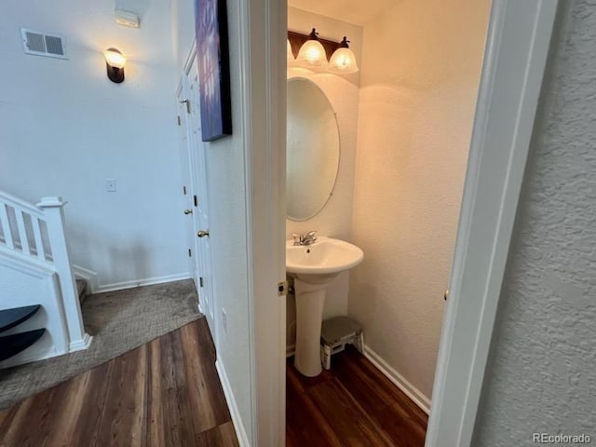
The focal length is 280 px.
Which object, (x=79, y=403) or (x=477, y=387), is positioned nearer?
(x=477, y=387)

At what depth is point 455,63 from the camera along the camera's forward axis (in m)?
1.25

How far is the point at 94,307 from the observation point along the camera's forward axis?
2576 millimetres

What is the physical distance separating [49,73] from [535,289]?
11.4 ft

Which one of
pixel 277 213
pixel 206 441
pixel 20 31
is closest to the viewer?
pixel 277 213

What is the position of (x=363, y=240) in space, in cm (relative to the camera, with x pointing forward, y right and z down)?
(193, 46, 12)

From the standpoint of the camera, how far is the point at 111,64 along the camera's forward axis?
251cm

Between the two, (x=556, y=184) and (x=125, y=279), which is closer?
(x=556, y=184)

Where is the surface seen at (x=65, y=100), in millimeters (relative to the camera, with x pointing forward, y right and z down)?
(2482, -2087, -1108)

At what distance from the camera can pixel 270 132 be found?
0.85 m

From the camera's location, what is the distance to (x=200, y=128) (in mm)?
1691

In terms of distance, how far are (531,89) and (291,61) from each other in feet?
5.14

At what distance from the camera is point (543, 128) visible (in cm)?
27

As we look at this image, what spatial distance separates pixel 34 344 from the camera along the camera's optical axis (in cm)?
188

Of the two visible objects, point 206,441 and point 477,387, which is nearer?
point 477,387

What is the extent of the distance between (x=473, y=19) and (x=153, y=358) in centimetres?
264

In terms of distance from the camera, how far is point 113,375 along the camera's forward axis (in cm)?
178

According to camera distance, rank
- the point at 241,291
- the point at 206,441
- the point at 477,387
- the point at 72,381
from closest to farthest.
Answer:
the point at 477,387 < the point at 241,291 < the point at 206,441 < the point at 72,381

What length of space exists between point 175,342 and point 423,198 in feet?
6.63

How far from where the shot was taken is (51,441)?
1357 mm

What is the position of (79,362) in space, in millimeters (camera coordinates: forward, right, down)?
(1888, -1492, 951)

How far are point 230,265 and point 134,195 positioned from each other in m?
2.17

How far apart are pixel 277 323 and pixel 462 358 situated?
74 cm
